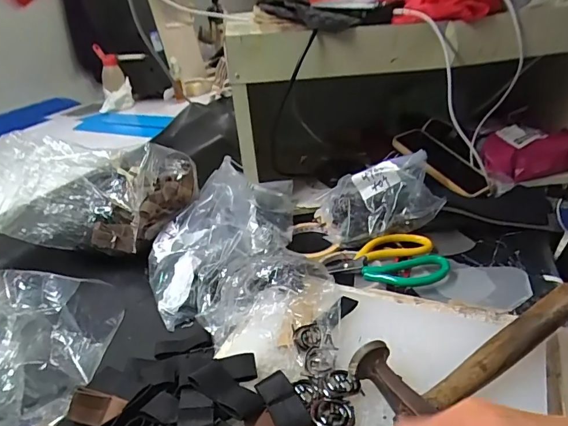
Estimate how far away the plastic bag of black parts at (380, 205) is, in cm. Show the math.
Edges: (330, 241), (444, 198)
Actual size ≈ 17.4 cm
Apparent size = √((444 - 330)² + (241 - 198)²) = 122 px
Focal length ≈ 440 px
Distance = focal length · actual size / apparent size = 440 · 17.4 / 122 = 62.8 cm
